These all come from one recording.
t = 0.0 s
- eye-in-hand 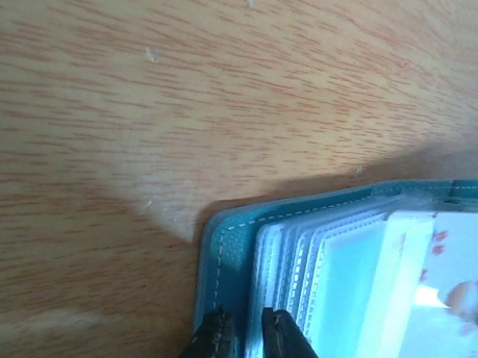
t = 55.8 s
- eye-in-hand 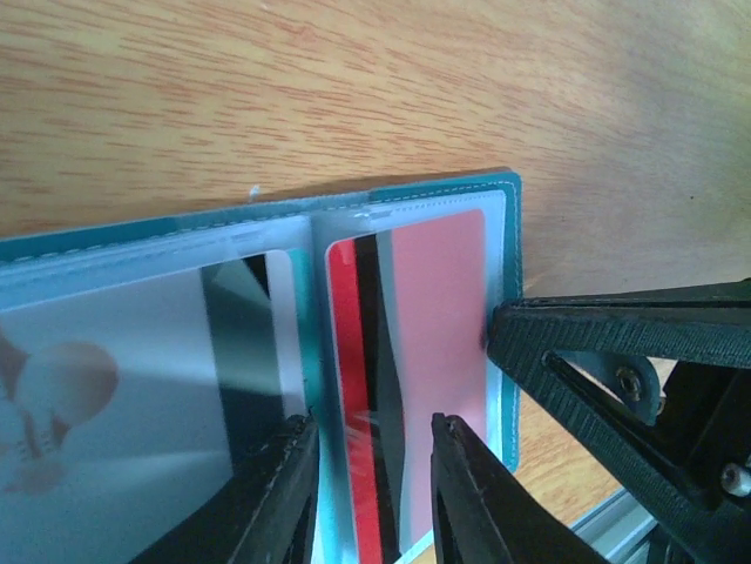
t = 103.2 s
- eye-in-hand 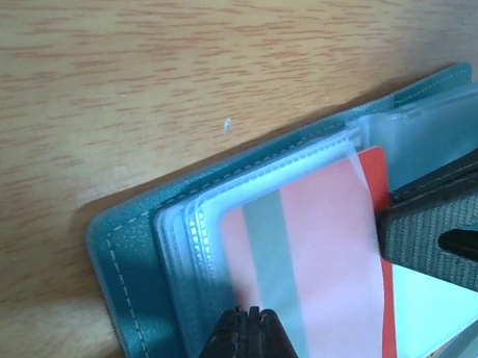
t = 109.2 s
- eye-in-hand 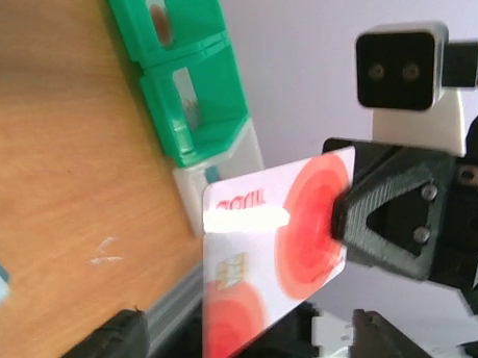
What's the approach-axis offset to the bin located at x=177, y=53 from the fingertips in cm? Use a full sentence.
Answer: The approach-axis offset between the TCP and the bin located at x=177, y=53 is 39.6 centimeters.
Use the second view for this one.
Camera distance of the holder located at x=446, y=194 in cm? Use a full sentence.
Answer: In camera coordinates, the holder located at x=446, y=194 has a depth of 11.8 centimeters.
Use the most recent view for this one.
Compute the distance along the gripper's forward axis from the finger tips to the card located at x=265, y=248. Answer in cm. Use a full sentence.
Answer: In the gripper's forward direction, the gap from the tips to the card located at x=265, y=248 measures 3.1 centimeters.
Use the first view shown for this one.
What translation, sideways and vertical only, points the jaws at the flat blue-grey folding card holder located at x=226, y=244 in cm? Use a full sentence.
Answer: Depth aside, aligning with the flat blue-grey folding card holder located at x=226, y=244 needs a move of 0.5 centimeters to the left and 2.3 centimeters up.
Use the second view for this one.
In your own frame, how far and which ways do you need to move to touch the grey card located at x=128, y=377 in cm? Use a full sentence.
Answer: For the tool tip to get to the grey card located at x=128, y=377, move it 4.0 centimeters to the left, 2.5 centimeters up and 1.1 centimeters back.
